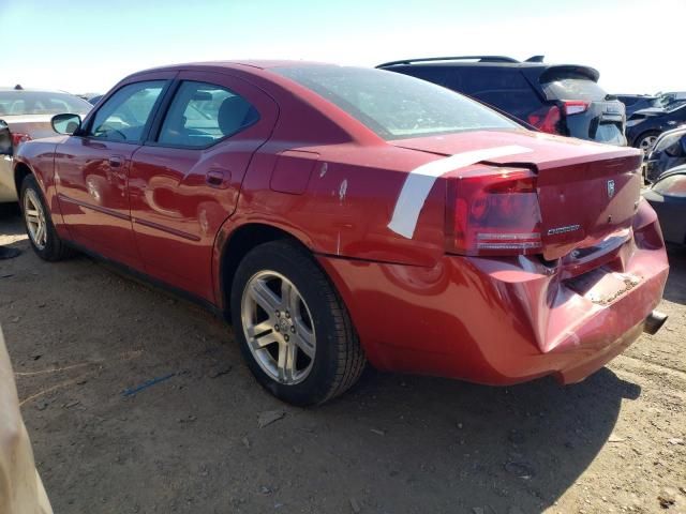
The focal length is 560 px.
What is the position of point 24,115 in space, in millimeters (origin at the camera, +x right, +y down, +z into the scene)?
(-3754, -1672, 6543)

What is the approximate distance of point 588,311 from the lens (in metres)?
2.07

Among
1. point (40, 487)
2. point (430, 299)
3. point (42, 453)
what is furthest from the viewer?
point (42, 453)

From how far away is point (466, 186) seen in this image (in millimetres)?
1844

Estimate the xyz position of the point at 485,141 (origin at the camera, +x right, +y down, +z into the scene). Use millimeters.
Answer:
(584, -474, 2287)

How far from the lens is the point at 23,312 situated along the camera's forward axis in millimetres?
3803

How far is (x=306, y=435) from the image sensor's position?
7.98ft

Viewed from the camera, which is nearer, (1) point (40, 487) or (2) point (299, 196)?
(1) point (40, 487)

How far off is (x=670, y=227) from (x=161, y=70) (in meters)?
3.97

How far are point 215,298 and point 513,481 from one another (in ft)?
5.39

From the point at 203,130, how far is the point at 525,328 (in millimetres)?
1929

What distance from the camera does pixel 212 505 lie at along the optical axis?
2039 mm

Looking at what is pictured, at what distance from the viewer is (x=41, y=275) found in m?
4.51

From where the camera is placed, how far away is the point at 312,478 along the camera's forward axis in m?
2.17

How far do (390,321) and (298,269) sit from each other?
18.8 inches

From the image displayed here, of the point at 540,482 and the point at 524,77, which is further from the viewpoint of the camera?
the point at 524,77

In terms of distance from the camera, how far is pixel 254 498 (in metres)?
2.07

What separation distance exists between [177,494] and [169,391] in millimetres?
757

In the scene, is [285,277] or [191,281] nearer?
[285,277]

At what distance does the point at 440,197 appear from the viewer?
1.87m

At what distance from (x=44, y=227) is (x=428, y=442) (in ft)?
12.5

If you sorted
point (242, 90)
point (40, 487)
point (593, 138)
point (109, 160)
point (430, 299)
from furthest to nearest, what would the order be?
1. point (593, 138)
2. point (109, 160)
3. point (242, 90)
4. point (430, 299)
5. point (40, 487)

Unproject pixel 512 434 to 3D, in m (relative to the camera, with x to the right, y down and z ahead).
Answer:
(0.74, 0.77, 2.43)
